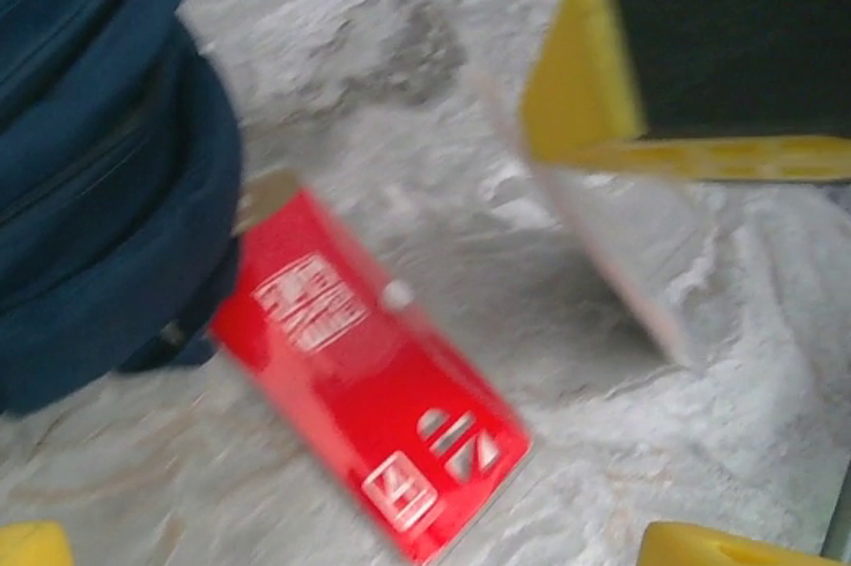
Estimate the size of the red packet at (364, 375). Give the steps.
Real size: about 14.1 cm
Edges: (244, 237), (481, 508)
Apparent size = sqrt((481 - 244)^2 + (508 - 237)^2) = 360 px
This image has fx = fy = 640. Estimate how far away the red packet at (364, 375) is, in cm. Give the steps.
Distance from the camera = focal length * real size / apparent size = 640 * 14.1 / 360 = 25.1 cm
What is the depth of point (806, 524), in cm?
28.5
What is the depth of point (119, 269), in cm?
18.0
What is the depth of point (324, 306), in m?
0.256
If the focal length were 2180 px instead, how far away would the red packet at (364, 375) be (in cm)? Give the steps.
Distance from the camera = focal length * real size / apparent size = 2180 * 14.1 / 360 = 85.4 cm
